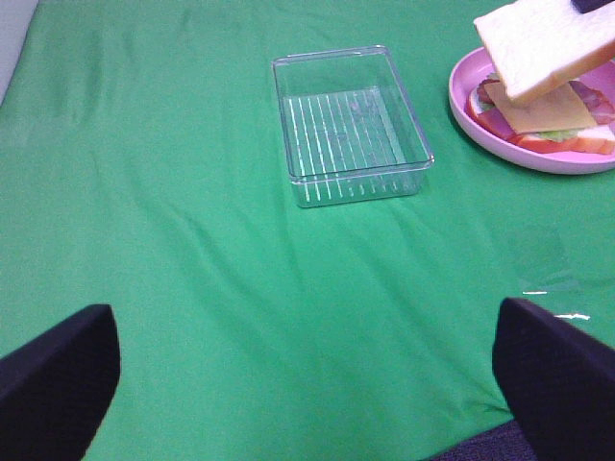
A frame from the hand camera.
the surface at column 77, row 391 distance to camera	100 millimeters
the surface at column 528, row 333 distance to camera	105 millimeters
the surface at column 290, row 233 distance to camera	439 millimeters
the surface at column 187, row 277 distance to camera	414 millimeters
the surface at column 445, row 380 distance to camera	349 millimeters
